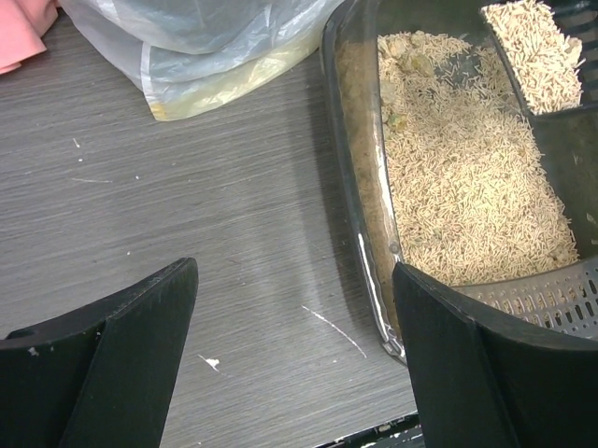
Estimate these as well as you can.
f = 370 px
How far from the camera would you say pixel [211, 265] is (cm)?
around 34.4 centimeters
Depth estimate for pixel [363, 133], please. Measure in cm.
around 28.5 centimeters
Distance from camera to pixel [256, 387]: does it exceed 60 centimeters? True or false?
false
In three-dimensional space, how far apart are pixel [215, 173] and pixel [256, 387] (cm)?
around 20.6 centimeters
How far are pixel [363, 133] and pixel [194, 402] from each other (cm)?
around 27.4 centimeters
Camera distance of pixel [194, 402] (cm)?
around 32.4 centimeters
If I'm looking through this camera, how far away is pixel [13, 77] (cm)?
around 35.0 centimeters
